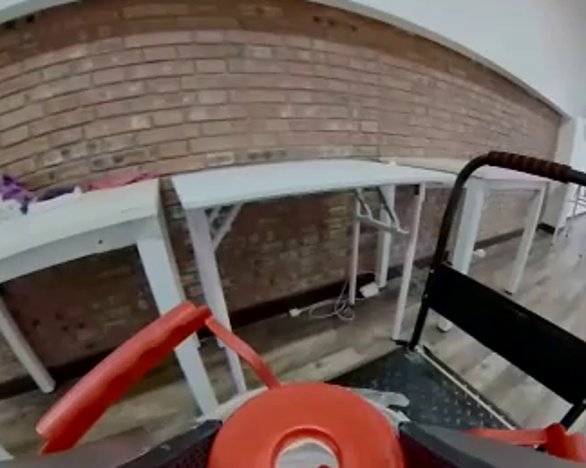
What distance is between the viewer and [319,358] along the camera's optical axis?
1.066m

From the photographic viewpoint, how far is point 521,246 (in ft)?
4.514

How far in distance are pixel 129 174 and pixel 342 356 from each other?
1.097 m

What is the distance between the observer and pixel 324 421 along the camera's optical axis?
71mm

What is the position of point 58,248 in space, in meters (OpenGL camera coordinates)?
(-0.428, -0.006, -0.422)

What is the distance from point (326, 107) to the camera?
120.7 centimetres

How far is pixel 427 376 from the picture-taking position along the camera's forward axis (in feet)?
2.363

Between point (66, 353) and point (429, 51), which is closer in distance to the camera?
point (66, 353)

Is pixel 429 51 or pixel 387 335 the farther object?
pixel 429 51

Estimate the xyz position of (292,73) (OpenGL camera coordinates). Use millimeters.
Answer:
(-8, 672, -1103)

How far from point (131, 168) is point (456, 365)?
150.0 cm

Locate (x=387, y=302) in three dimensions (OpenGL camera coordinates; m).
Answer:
(0.535, -0.373, -1.442)

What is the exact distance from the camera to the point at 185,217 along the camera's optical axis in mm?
1070

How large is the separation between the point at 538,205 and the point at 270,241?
1.494 meters

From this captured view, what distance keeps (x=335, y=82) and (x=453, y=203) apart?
2.734 feet

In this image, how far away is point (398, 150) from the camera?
1.446m

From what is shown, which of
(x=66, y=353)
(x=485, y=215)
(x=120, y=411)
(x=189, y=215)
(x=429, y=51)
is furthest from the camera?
(x=485, y=215)

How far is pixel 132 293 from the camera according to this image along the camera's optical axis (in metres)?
1.046

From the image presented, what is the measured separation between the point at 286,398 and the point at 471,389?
88.4 centimetres

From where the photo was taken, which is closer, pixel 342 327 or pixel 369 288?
pixel 342 327

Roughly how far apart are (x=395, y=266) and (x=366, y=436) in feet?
5.720

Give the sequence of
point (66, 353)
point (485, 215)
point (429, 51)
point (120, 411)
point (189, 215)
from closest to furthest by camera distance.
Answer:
point (189, 215) → point (120, 411) → point (66, 353) → point (429, 51) → point (485, 215)

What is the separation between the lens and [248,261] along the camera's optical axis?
123.5 cm
